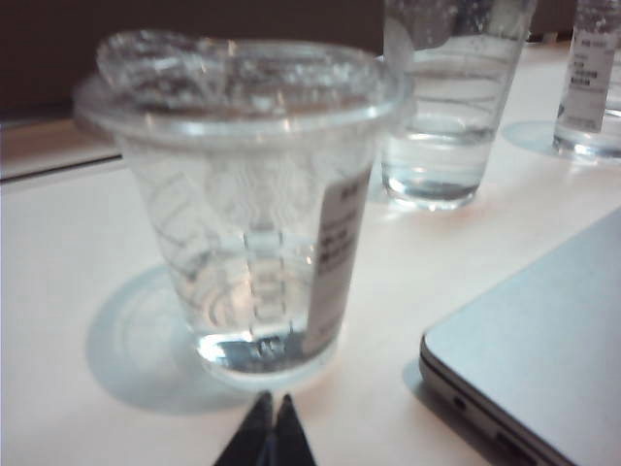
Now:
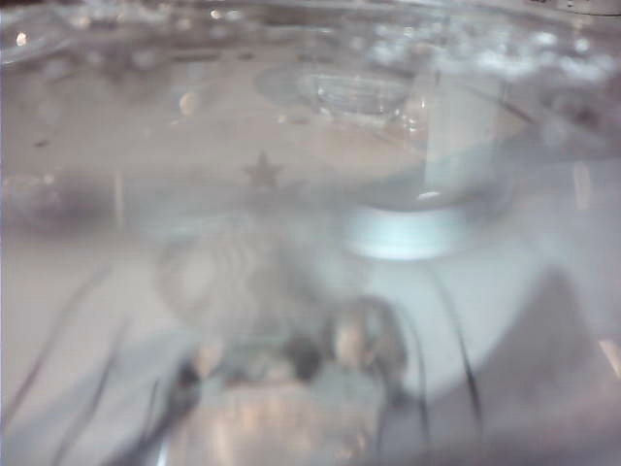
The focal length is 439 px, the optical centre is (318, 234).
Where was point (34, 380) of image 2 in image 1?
out of view
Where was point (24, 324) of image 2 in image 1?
out of view
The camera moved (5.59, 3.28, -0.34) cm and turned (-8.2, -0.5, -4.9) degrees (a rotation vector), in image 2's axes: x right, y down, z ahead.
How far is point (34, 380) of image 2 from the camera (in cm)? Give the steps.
In image 1: out of view, so can't triangulate
Estimated depth: about 12.7 cm
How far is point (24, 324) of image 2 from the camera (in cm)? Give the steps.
In image 1: out of view, so can't triangulate
Estimated depth: about 14.1 cm
